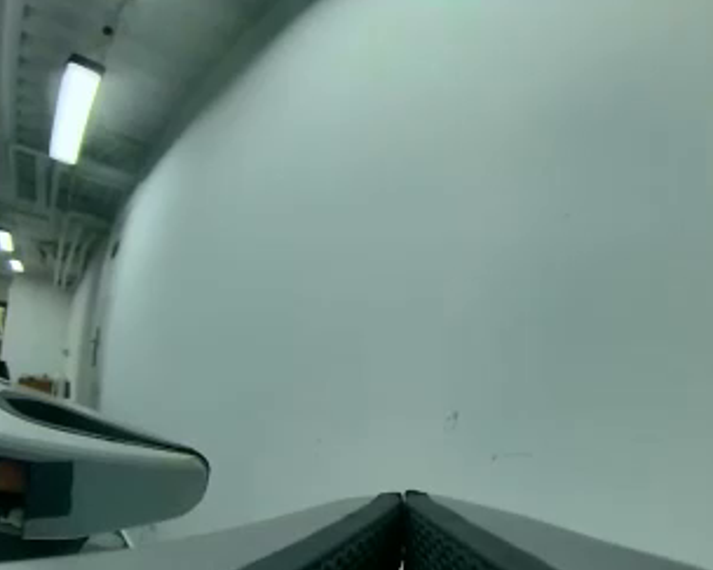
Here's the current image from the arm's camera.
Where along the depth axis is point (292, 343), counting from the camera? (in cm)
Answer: About 62.3 cm.
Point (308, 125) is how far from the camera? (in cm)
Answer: About 77.0 cm.
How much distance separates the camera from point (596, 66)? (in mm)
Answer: About 336 mm.
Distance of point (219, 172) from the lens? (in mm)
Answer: About 1118 mm.
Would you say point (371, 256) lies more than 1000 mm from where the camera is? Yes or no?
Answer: No.
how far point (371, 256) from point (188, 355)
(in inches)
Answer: About 28.1 in.
